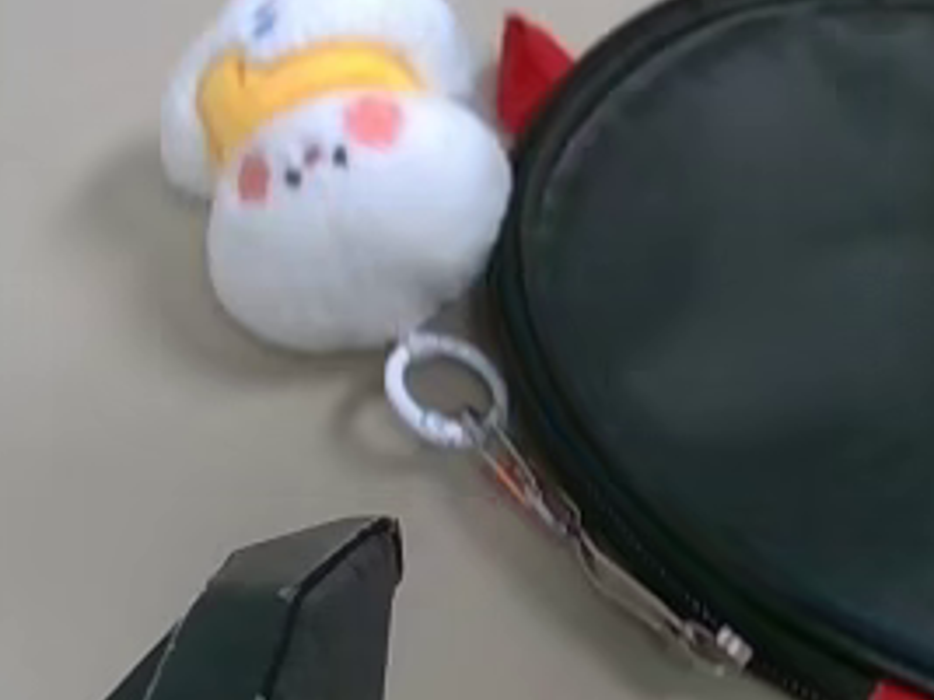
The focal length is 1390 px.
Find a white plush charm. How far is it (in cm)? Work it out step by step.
Location: (348, 169)
Endpoints: (211, 206), (464, 105)
Size in the image = √((464 - 211)² + (206 - 105)²) = 272 px
Real size ≈ 4.1 cm
Distance from the camera = focal length · real size / size in the image = 1390 · 4.1 / 272 = 21.0 cm
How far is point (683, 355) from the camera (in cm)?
21.7
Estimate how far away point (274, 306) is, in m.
0.212
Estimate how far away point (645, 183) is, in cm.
23.5
